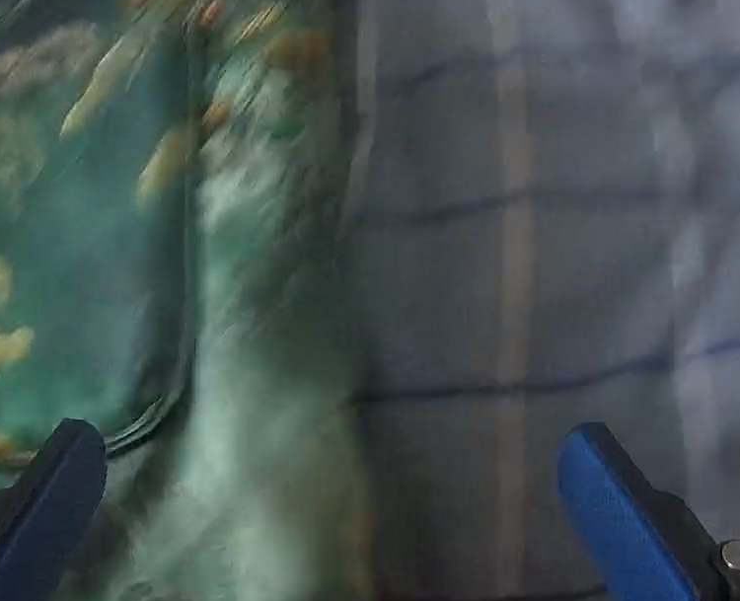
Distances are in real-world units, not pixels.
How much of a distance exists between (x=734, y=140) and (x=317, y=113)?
0.13 meters

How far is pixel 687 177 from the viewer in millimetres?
159

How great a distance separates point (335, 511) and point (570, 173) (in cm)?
11.2

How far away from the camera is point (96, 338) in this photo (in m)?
0.14

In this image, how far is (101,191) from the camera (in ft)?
0.53

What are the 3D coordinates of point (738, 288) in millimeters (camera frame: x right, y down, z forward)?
(101, -2, 145)

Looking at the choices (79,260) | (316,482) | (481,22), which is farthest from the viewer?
(481,22)

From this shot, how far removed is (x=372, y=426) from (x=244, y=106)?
0.09 meters

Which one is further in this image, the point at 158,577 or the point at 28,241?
the point at 28,241

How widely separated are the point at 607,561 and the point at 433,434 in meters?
0.06

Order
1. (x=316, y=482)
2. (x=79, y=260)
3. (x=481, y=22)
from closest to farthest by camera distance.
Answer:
(x=316, y=482) → (x=79, y=260) → (x=481, y=22)

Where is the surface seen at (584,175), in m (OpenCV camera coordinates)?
(0.062, -0.035, 0.165)

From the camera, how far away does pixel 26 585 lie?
0.07m

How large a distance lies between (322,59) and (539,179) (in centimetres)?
7.1

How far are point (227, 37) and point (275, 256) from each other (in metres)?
0.09

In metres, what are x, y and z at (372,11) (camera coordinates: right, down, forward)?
(0.002, -0.104, 0.202)

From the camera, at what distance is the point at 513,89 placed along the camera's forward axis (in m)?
0.18

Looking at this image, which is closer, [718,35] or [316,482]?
[316,482]

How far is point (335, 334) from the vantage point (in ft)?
0.45

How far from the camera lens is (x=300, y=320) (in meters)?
0.13

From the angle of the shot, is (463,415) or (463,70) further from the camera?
(463,70)

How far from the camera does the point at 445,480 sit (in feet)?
0.45

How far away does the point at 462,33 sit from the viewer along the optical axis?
0.630 feet
